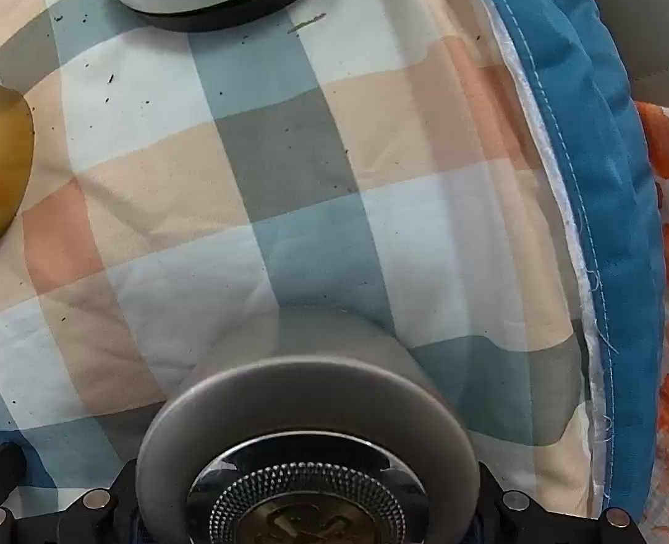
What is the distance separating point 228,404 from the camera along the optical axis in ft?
0.197

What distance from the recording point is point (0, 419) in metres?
0.093

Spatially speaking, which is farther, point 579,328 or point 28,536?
point 579,328

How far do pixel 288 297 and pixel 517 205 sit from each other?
0.203 ft

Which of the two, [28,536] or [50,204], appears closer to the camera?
[28,536]

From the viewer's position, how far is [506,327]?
91mm

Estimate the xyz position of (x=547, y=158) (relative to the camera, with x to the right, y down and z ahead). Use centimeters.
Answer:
(5.4, -3.0, 8.3)

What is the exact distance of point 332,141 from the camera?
0.289ft

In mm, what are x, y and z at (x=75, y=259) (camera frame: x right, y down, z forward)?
(-72, -6, 89)

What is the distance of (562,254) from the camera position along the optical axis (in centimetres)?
8.7

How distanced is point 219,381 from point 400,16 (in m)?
0.094

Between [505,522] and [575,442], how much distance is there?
0.155 feet

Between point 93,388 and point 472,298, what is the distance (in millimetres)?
110

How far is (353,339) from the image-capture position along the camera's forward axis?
74mm

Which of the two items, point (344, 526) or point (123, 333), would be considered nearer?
point (344, 526)

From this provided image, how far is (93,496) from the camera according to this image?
6.4cm

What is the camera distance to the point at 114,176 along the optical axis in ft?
0.286
